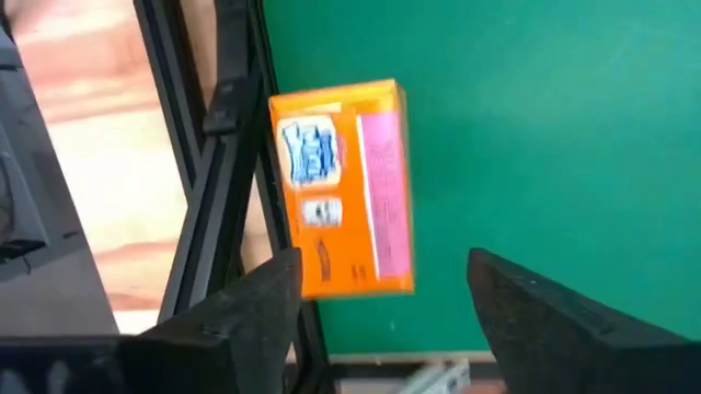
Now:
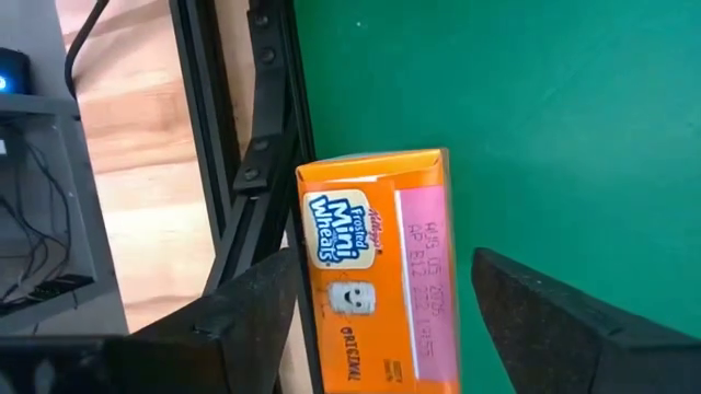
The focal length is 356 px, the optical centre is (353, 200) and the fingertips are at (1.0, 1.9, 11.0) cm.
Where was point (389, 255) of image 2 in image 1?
[353, 173]
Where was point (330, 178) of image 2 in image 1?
[299, 107]
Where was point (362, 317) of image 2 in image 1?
[331, 228]
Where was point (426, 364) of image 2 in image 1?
[385, 264]
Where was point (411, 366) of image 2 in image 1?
[373, 267]
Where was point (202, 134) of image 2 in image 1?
[163, 77]
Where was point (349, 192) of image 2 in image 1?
[317, 119]
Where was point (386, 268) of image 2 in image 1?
[350, 184]
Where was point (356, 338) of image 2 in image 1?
[326, 247]
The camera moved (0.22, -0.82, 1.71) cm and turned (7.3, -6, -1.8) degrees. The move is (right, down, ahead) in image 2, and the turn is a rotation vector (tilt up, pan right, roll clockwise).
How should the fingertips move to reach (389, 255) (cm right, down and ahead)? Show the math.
Same point in image 1: (353, 173)
Lens distortion: small
Corrected for the turn = (353, 173) rotated by (-7.3, 6, 1.8) degrees = (391, 219)
Disparity in y = 219 − 255 = -36 px
Pixels from centre = 219 − 200 = 19 px
Depth = (focal length × move down − pixels from centre × move ahead) ÷ disparity = (356 × (-0.82) − 19 × 1.71) ÷ (-36) = (-291.92 − 32.49) ÷ (-36) = -324.41 ÷ (-36) = 9.0 cm
Right of the camera = (x − centre x) × depth ÷ focal length = (389 − 353) × 9.0 ÷ 356 = 0.9 cm
Down from the camera = (y − centre y) × depth ÷ focal length = (255 − 200) × 9.0 ÷ 356 = 1.4 cm
Offset = (right, down, depth) − fingertips = (0.9, 1.4, 9.0) − (1.0, 1.9, 11.0) = (-0.1, -0.5, -2.0) cm
If I closed now, would that point be between the fingertips? maybe
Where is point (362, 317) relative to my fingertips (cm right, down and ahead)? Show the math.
Same point in image 1: (331, 228)
Lens distortion: small
Corrected for the turn = (331, 228) rotated by (-7.3, 6, 1.8) degrees = (367, 274)
Disparity in y = 274 − 317 = -43 px
Pixels from centre = 274 − 200 = 74 px
Depth = (focal length × move down − pixels from centre × move ahead) ÷ disparity = (356 × (-0.82) − 74 × 1.71) ÷ (-43) = (-291.92 − 126.54) ÷ (-43) = -418.46 ÷ (-43) = 9.7 cm
Right of the camera = (x − centre x) × depth ÷ focal length = (362 − 353) × 9.7 ÷ 356 = 0.2 cm
Down from the camera = (y − centre y) × depth ÷ focal length = (317 − 200) × 9.7 ÷ 356 = 3.2 cm
Offset = (right, down, depth) − fingertips = (0.2, 3.2, 9.7) − (1.0, 1.9, 11.0) = (-0.8, 1.3, -1.3) cm
If I closed now, would that point be between the fingertips? yes
